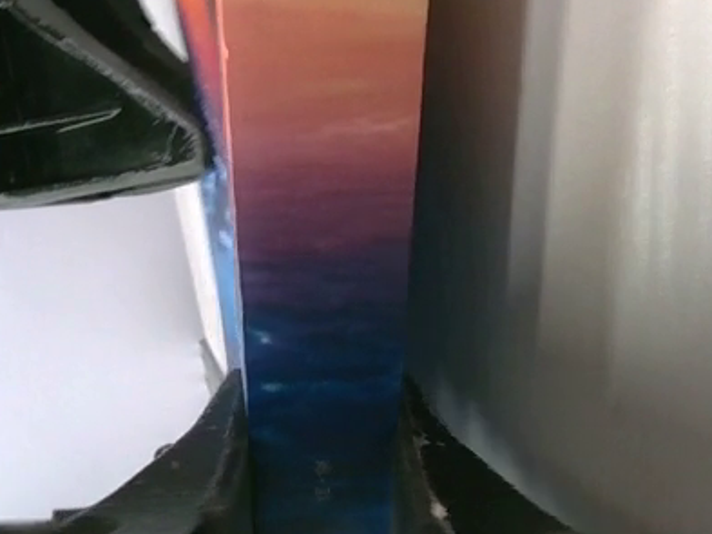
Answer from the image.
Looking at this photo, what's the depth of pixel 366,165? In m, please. About 0.092 m from the camera.
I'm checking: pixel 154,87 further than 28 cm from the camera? no
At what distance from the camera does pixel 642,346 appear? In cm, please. Depth: 9.0 cm.
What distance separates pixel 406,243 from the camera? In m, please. Its depth is about 0.099 m.
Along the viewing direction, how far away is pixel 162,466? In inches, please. Somewhere near 3.6 in.
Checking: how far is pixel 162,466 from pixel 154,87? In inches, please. The distance is about 6.1 in.
